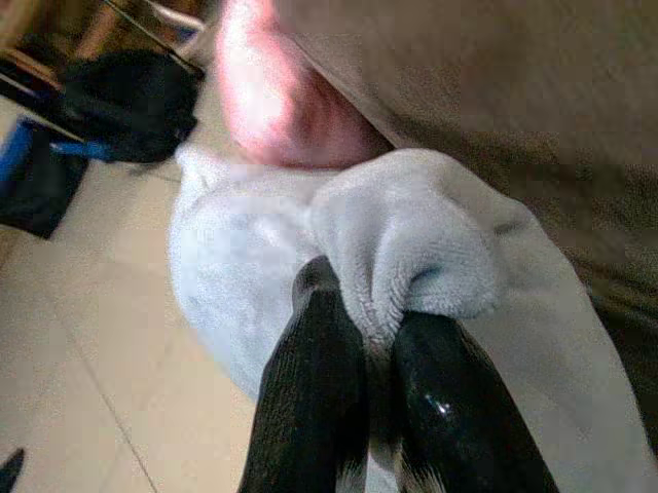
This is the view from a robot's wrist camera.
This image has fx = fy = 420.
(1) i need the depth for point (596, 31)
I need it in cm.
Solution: 10 centimeters
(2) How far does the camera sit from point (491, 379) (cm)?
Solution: 6 centimeters
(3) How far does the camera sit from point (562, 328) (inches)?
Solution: 4 inches
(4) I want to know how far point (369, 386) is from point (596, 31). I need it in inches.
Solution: 4 inches
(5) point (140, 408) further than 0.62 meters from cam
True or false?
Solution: true
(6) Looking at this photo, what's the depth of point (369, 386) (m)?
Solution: 0.07 meters
